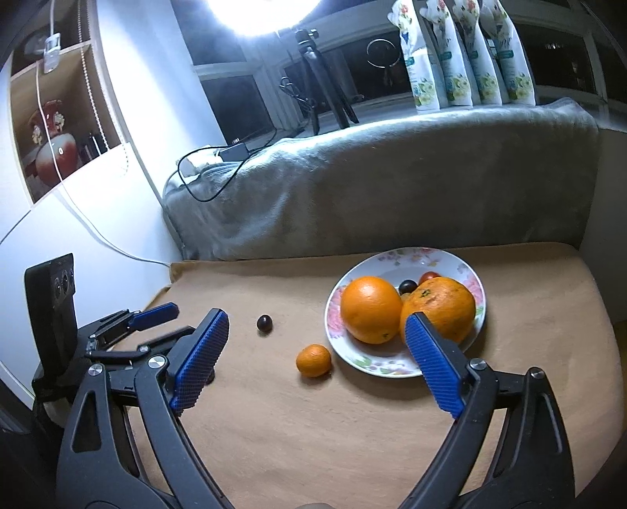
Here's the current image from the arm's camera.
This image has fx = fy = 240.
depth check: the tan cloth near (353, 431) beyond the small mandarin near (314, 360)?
No.
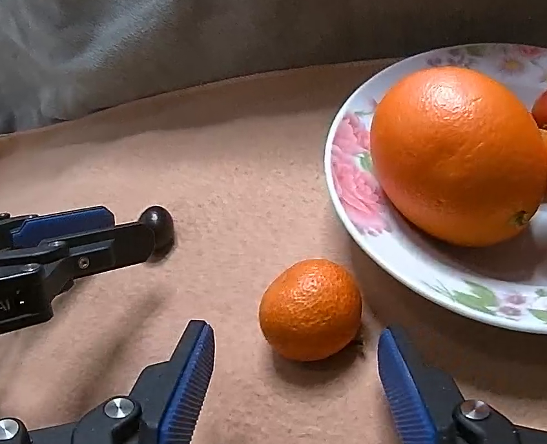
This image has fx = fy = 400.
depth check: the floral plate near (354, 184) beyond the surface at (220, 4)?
No.
